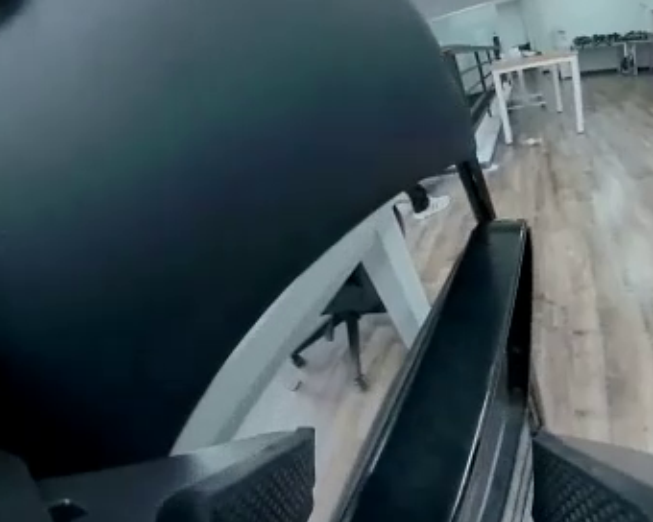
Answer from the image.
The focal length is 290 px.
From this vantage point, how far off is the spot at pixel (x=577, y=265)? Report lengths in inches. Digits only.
35.9
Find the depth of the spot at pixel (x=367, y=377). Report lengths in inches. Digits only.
41.8
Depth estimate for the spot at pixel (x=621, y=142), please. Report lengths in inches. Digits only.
59.0
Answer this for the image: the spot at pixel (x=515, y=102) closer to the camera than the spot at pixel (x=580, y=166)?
no
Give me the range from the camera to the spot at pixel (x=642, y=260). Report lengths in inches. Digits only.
29.0
